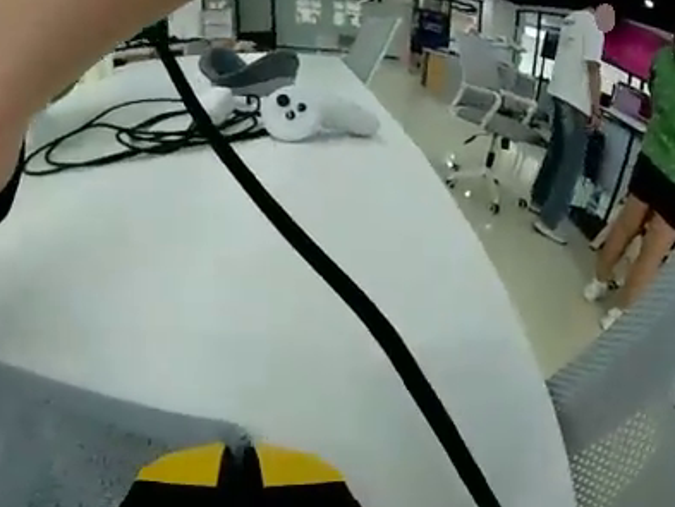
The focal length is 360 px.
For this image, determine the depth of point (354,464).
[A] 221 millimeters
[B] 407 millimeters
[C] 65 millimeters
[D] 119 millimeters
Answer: D
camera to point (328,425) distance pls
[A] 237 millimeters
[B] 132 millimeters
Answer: B
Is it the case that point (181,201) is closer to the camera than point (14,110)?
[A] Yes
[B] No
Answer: B
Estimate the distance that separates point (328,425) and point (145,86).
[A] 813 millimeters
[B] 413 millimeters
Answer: A
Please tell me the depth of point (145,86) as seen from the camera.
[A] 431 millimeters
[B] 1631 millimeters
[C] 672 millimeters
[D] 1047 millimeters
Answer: C
